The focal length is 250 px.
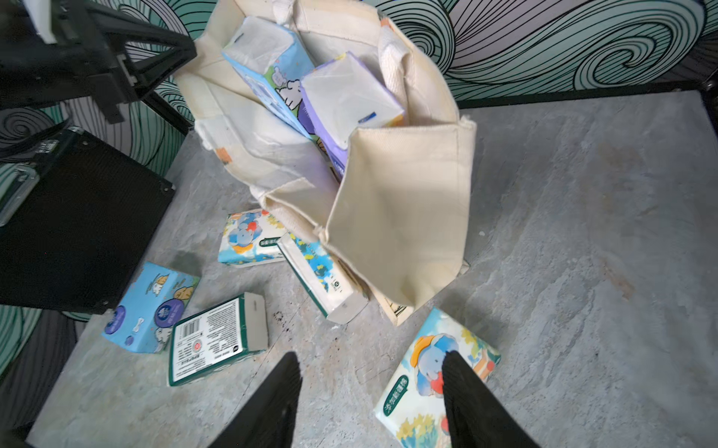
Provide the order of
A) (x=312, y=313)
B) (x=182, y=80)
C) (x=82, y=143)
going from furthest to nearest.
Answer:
(x=82, y=143) → (x=312, y=313) → (x=182, y=80)

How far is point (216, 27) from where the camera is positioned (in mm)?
287

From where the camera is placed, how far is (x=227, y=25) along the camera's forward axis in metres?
0.292

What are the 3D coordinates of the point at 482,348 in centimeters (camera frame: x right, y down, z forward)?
(13.7, 14.0, 29.6)

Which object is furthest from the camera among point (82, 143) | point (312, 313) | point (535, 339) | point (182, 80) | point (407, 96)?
point (82, 143)

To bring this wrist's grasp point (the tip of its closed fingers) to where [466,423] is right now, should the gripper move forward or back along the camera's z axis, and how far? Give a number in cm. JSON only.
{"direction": "back", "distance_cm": 1.8}

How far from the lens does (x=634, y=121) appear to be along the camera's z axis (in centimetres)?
41.0

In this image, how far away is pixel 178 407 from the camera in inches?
16.33

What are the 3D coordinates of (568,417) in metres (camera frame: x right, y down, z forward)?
(0.238, 0.216, 0.296)

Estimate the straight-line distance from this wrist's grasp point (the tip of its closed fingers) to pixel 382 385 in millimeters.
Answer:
307

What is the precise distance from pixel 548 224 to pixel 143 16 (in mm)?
842

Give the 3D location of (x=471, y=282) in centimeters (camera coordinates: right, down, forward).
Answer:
(15.8, 8.5, 37.7)

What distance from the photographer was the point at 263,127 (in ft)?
1.039

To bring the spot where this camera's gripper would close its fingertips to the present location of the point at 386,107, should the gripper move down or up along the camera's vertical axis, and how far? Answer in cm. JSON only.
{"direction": "up", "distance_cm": 13.1}

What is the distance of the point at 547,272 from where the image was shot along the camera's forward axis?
0.358 metres

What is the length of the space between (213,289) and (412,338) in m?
0.385

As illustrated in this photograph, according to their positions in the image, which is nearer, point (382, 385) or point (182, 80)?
point (182, 80)

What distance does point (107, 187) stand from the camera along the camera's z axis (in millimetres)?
506

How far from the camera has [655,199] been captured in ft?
1.182

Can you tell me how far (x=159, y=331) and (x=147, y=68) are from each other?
15.92 inches

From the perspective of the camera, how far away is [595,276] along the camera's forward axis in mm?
342

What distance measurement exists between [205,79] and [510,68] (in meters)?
0.501

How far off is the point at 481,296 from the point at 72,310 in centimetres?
72.1

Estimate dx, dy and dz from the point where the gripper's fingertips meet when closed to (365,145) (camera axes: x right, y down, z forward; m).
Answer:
(0.000, -0.100, 0.081)

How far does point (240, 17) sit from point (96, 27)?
0.138 meters

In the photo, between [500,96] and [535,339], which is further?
[500,96]
